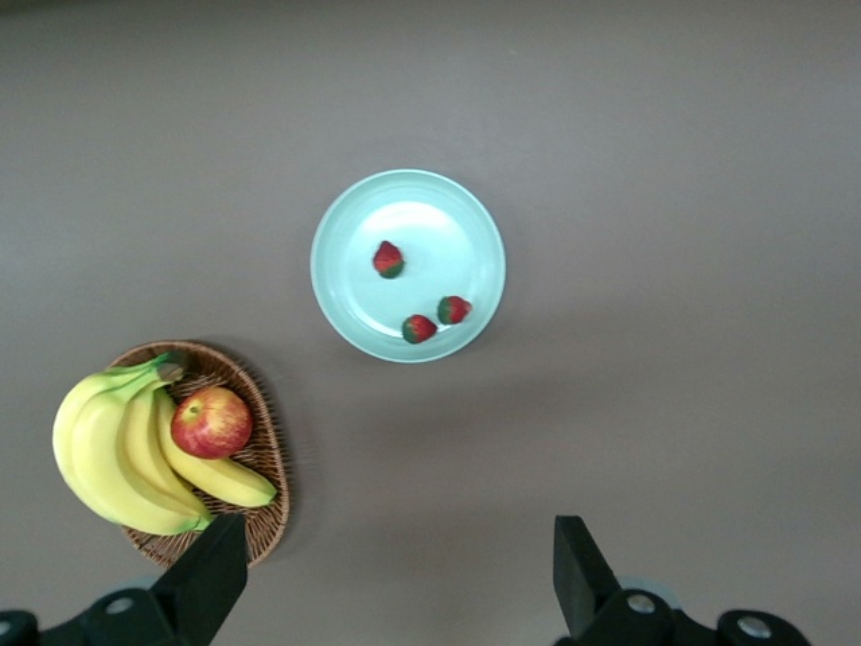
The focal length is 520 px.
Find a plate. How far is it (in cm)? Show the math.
Location: (447, 236)
Edge pixels: (311, 266), (505, 266)
Size in the image = 505 − 311 = 194 px
Physical size ≈ 19.8 cm
Distance = focal length × physical size / size in the image = 520 × 19.8 / 194 = 53.1 cm
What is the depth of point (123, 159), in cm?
54.8
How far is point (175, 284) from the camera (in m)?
0.568
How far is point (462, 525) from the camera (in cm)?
60.3
